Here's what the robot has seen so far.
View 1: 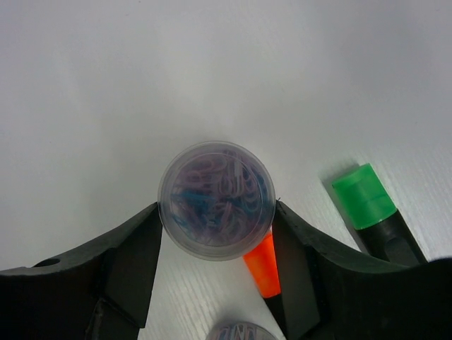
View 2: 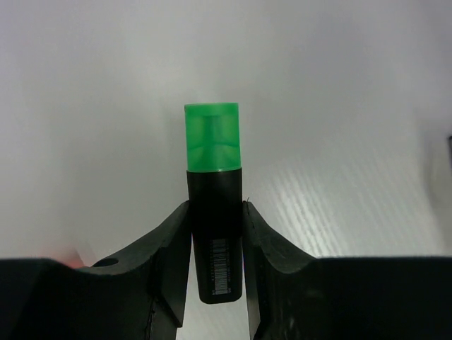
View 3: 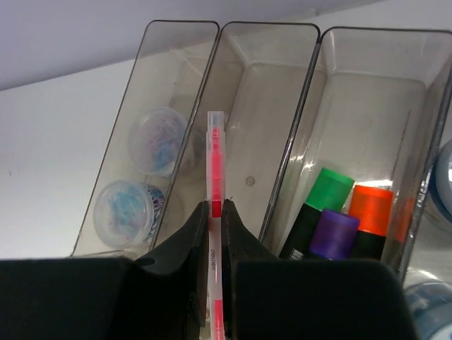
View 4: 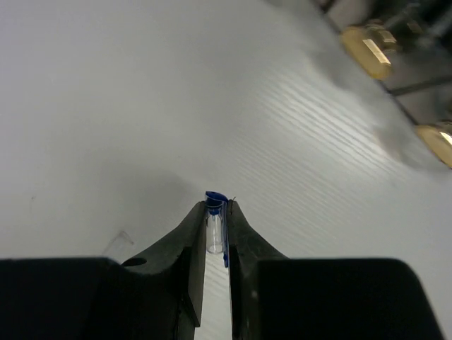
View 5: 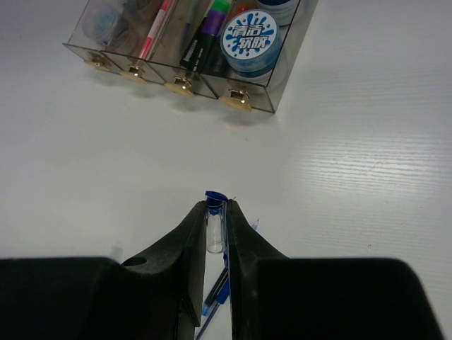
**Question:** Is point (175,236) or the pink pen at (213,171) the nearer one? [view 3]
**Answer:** Point (175,236) is closer to the camera.

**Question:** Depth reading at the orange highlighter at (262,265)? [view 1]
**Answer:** It's about 16.8 centimeters away.

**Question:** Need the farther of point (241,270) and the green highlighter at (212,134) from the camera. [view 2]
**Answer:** Point (241,270) is further.

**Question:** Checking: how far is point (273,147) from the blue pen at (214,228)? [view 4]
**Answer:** Roughly 10.2 centimeters in a straight line.

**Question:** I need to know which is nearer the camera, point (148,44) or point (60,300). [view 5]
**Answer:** Point (60,300), it seems.

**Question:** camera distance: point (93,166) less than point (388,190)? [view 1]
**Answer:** no

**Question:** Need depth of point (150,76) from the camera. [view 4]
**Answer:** 21.3 centimeters.

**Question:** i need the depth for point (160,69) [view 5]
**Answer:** I'd say 34.6 centimeters.

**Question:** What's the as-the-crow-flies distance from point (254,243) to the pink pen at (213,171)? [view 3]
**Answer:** They're about 5.8 centimeters apart.

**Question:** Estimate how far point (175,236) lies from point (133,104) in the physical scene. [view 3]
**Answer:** Close to 18.8 centimeters.

